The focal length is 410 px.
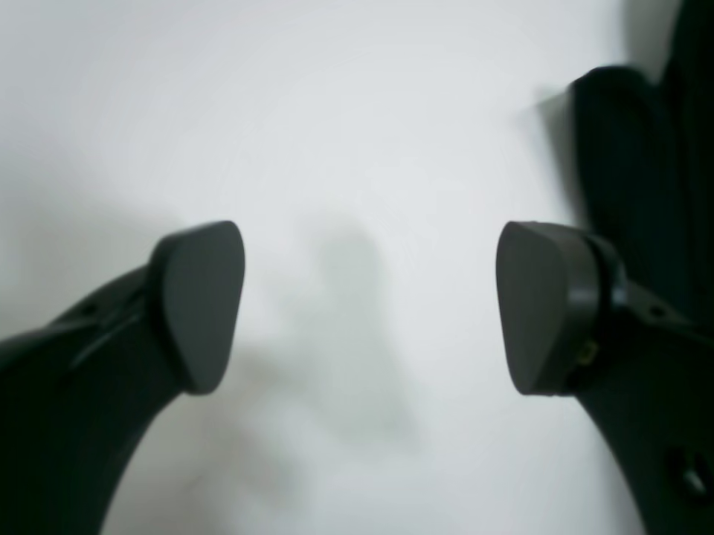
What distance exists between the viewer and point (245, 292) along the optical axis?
0.178 metres

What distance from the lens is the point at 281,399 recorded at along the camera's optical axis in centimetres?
16.5

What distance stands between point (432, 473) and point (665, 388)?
115 millimetres

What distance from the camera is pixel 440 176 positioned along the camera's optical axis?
194 mm

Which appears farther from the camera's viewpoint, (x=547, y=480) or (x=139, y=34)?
(x=139, y=34)

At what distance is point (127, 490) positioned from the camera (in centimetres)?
15.6

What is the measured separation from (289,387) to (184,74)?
0.552 feet

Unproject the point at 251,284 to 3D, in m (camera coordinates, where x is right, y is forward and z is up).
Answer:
(-0.046, 0.179, -0.007)

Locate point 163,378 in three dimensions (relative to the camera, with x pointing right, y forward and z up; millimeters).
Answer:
(-37, 80, -22)

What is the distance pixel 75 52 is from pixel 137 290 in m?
0.213

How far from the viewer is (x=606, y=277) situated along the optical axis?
0.227 ft

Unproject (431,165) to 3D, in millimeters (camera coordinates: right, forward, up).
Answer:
(36, 195, 50)

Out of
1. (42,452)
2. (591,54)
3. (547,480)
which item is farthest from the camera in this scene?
(591,54)

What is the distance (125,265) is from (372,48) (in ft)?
0.539

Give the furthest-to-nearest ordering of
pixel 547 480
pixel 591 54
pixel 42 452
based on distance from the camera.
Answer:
pixel 591 54, pixel 547 480, pixel 42 452

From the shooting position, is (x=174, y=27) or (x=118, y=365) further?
(x=174, y=27)

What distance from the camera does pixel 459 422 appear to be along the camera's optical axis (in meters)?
0.161

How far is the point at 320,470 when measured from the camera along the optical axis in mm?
157

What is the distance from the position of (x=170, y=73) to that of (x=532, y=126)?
18.9 cm

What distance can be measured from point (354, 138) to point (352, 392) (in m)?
0.120

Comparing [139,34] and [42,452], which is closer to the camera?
[42,452]

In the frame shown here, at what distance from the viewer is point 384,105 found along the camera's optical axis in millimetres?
206

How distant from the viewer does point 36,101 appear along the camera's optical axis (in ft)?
0.691
